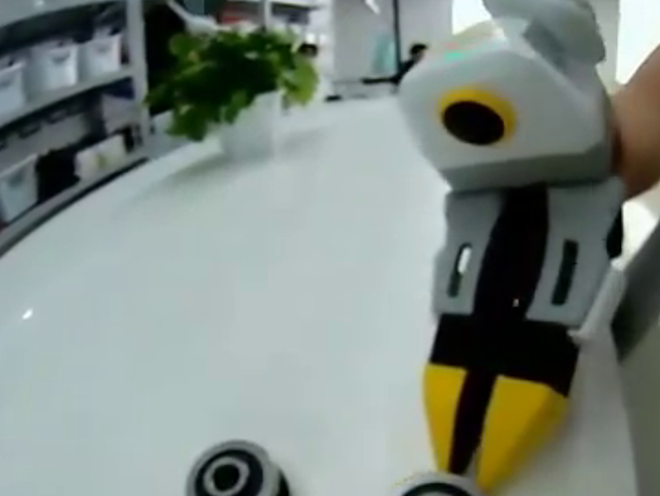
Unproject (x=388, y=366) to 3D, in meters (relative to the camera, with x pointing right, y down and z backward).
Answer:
(0.030, 0.062, -0.197)

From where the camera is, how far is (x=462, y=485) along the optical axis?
4.35 inches

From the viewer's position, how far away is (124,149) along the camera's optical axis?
2303 millimetres

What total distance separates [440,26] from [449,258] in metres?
5.11

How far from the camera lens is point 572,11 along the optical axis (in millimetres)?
99

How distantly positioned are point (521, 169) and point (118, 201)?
0.84m

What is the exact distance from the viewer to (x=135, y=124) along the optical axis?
248.4 centimetres

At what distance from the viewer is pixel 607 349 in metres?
0.17

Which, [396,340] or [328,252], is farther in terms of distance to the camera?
[328,252]

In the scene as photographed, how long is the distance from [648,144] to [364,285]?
20.1cm

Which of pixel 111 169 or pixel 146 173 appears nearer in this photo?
pixel 146 173

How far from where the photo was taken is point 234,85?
27.79 inches

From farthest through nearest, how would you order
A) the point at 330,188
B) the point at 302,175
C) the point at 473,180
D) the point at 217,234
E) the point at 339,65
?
the point at 339,65 > the point at 302,175 > the point at 330,188 > the point at 217,234 > the point at 473,180

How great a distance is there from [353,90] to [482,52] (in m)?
2.09

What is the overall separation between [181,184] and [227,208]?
283 millimetres

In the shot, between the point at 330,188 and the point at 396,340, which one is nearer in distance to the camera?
the point at 396,340

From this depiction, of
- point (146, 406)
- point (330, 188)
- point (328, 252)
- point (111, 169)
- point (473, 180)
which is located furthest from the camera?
point (111, 169)

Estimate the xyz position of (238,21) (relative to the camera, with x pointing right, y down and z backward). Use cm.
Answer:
(-91.7, -200.7, -297.7)

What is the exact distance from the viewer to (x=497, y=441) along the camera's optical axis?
0.11m

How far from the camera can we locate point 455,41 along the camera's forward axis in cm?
12.9

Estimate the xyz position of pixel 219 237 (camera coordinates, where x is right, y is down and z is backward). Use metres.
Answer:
(-0.120, -0.015, -0.416)

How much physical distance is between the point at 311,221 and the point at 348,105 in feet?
4.08

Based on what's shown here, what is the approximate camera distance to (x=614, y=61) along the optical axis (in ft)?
11.43
